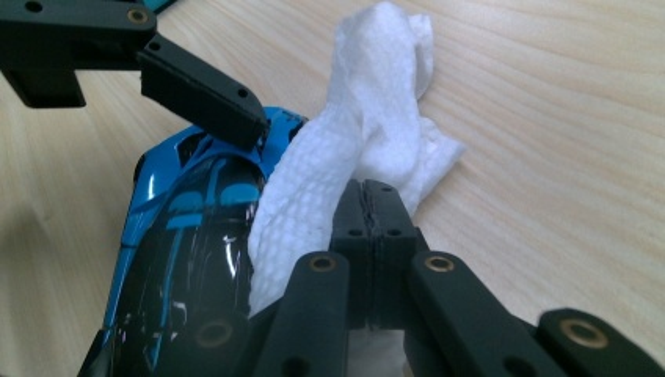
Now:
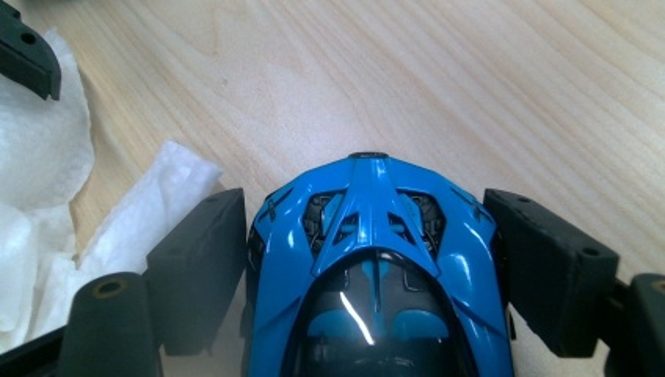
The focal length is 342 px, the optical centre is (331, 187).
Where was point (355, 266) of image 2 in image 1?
[204, 163]
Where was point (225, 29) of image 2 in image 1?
hidden
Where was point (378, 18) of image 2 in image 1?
[274, 29]
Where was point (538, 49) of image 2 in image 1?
hidden
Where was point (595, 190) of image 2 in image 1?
[428, 103]
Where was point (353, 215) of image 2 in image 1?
[212, 136]
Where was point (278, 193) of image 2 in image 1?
[171, 136]
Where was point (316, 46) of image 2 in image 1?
[230, 57]
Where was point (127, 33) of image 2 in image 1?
[113, 78]
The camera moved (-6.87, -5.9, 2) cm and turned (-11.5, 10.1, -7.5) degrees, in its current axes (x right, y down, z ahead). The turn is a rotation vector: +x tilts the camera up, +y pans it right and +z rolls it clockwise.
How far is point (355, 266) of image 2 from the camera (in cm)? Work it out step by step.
Same point in image 1: (204, 163)
Lens distortion: small
With the camera's turn undone = (204, 163) rotated by (11.5, -10.1, 7.5) degrees = (132, 63)
Parallax in x = 132 − 355 = -223 px
Pixels from centre = 132 − 331 = -199 px
Depth = (focal length × move right − pixels from centre × move ahead) / parallax = (342 × (-6.87) − (-199) × 2) / (-223) = (-2349.54 − (-398)) / (-223) = -1951.54 / (-223) = 8.8 cm
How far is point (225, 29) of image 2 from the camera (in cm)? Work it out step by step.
Same point in image 1: hidden, so can't triangulate
Estimated depth ≈ 14.3 cm
